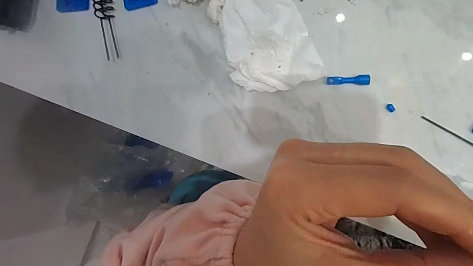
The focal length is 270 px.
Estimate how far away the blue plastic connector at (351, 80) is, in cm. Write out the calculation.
Edge pixels: (326, 79), (370, 79)
Physical size ≈ 4.1 cm
Size in the image = 370 - 326 = 44 px
Depth = focal length · physical size / size in the image = 270 · 4.1 / 44 = 25.2 cm
